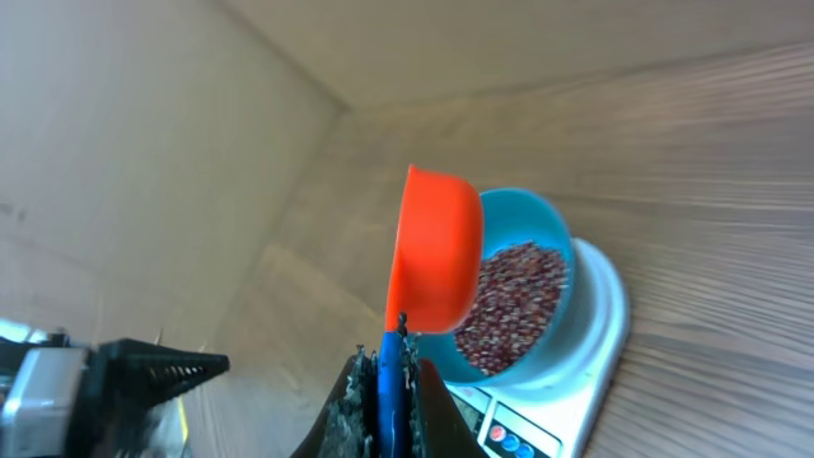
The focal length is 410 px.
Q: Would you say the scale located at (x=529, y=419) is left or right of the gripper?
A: right
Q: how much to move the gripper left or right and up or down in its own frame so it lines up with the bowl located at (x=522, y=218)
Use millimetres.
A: right by 104 millimetres; down by 74 millimetres
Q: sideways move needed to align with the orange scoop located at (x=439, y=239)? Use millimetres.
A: right by 12 millimetres
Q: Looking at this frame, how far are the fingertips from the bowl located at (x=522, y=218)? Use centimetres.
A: 29.6 centimetres
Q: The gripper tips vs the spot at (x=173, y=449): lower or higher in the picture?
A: higher
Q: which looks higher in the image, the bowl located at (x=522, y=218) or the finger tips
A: the bowl located at (x=522, y=218)
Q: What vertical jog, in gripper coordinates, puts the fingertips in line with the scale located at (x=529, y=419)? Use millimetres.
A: down by 208 millimetres
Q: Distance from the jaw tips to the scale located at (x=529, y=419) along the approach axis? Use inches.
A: 6.6 inches
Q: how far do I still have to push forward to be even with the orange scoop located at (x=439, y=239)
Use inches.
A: 2.1 inches
